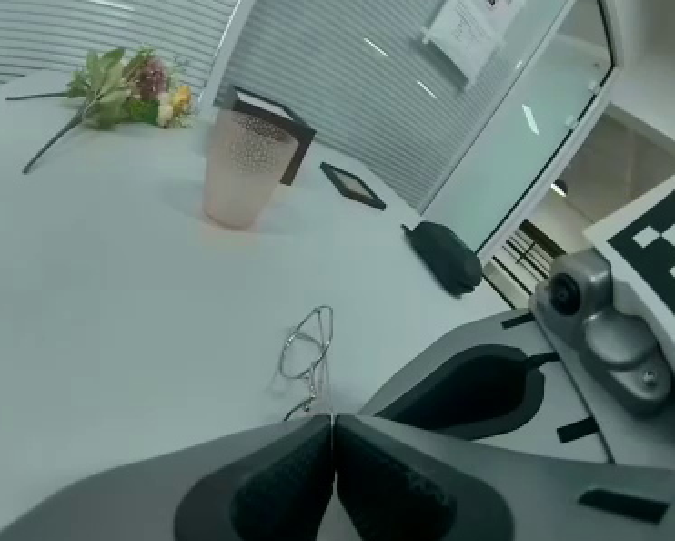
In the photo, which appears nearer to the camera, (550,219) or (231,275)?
(231,275)

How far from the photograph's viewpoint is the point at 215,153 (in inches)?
8.40

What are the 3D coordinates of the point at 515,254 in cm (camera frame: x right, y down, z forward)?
(241.3, -24.2, 336.4)

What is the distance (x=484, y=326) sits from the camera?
0.13m

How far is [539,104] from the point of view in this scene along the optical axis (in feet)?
4.20

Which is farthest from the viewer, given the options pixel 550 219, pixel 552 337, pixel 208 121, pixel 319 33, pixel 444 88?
pixel 550 219

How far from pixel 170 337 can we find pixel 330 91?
0.89 metres

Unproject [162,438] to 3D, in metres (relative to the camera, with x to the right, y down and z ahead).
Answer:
(-0.081, 0.077, 0.101)

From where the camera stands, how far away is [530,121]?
1.34 m

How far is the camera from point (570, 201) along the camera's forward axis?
4.05 m

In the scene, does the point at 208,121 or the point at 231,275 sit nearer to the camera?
the point at 231,275

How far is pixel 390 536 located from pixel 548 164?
2.41 meters

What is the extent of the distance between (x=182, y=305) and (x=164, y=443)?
0.292ft

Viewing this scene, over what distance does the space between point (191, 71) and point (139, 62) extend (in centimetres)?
36.5

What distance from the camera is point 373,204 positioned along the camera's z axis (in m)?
0.58

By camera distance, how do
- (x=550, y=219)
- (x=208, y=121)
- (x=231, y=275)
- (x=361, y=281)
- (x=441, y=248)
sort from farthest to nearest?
(x=550, y=219)
(x=208, y=121)
(x=441, y=248)
(x=361, y=281)
(x=231, y=275)

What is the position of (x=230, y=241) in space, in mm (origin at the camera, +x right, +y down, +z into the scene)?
(-99, -28, 243)

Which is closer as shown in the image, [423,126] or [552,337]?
[552,337]

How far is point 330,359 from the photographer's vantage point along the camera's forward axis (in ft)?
0.63

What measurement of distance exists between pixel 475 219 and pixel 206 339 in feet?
6.46

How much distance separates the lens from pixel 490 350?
0.12 meters

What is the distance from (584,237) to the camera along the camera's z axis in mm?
3637

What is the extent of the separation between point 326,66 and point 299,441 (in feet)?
3.09
